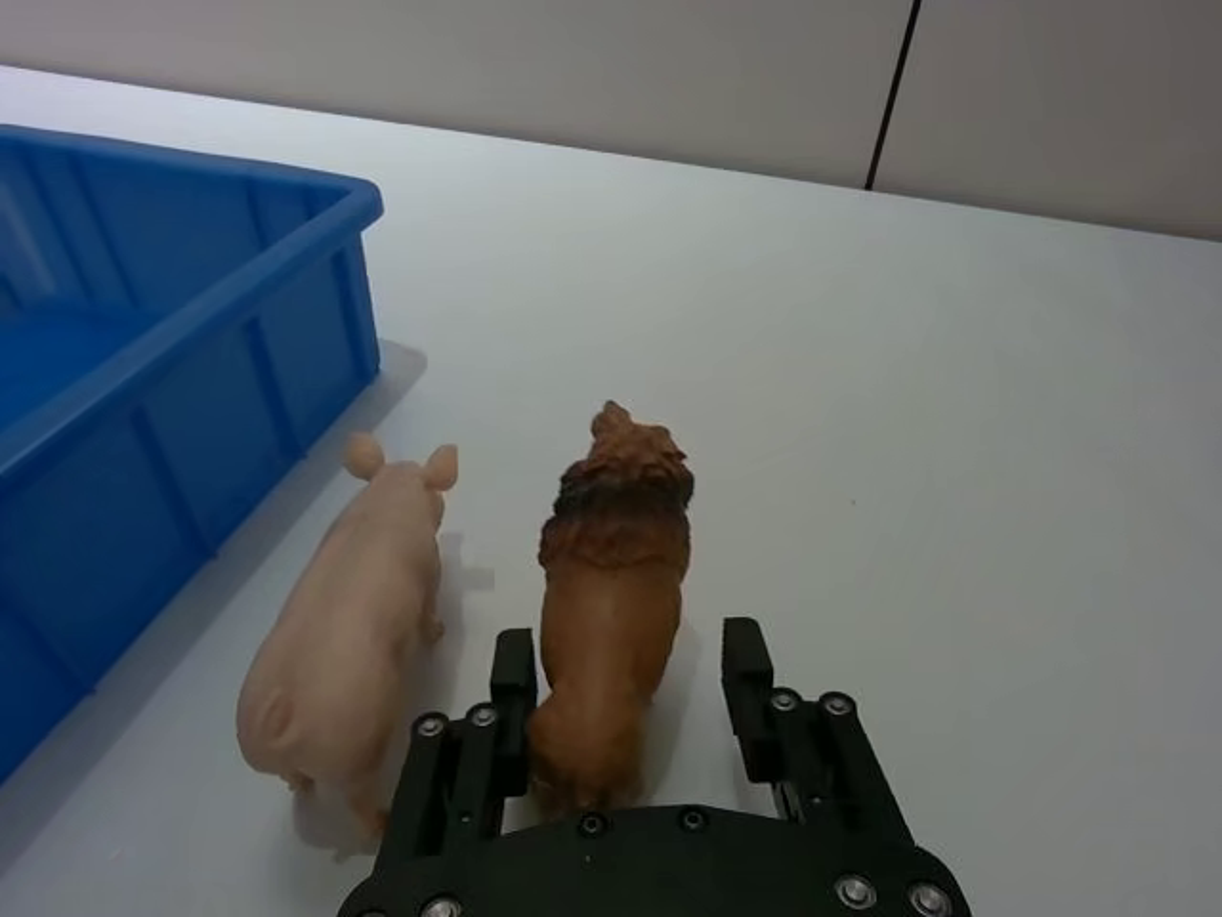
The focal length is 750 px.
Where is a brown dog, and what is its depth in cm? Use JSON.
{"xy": [611, 554], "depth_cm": 15.8}
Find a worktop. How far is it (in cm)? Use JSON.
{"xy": [974, 383], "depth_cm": 32.3}
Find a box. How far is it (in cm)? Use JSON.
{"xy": [193, 409], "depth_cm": 20.6}
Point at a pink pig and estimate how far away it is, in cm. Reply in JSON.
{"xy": [365, 595], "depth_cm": 17.2}
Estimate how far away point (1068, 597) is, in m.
0.235
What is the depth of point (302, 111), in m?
0.525
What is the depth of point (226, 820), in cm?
17.4
